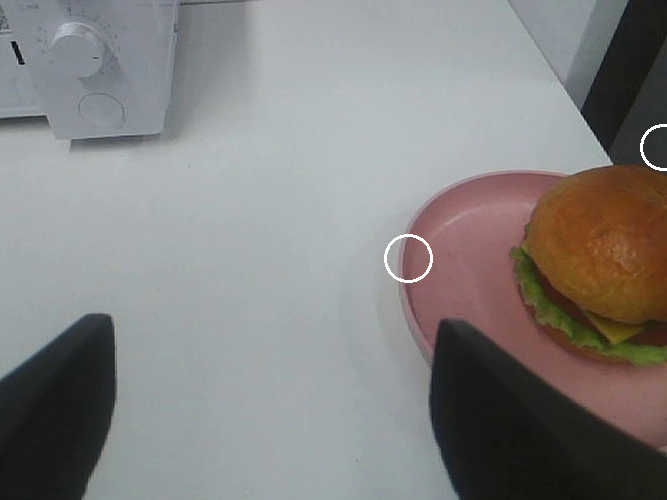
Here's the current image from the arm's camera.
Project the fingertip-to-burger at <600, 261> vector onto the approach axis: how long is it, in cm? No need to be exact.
20 centimeters

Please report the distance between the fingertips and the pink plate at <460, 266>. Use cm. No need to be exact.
33 centimeters

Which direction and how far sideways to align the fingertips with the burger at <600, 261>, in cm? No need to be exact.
right: 18 centimeters

